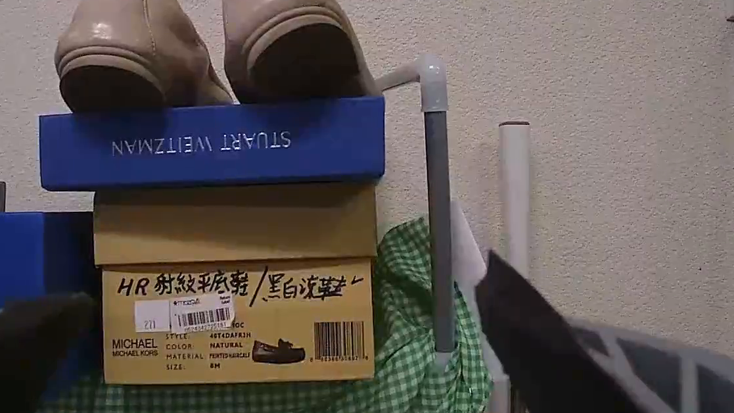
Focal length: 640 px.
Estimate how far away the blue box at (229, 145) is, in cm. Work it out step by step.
Actual span ≈ 16.6 cm
Opposite edges: (40, 156), (384, 137)
Span in the image = √((384 − 40)² + (156 − 137)²) = 345 px
Depth = focal length × actual span ÷ span in the image = 640 × 16.6 ÷ 345 = 30.8 cm
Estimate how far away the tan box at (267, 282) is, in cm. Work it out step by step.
Actual span ≈ 13.9 cm
Opposite edges: (102, 287), (371, 280)
Span in the image = √((371 − 102)² + (287 − 280)²) = 269 px
Depth = focal length × actual span ÷ span in the image = 640 × 13.9 ÷ 269 = 33.1 cm
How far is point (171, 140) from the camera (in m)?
0.299
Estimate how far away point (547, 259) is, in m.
0.659
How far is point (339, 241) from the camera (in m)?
0.322
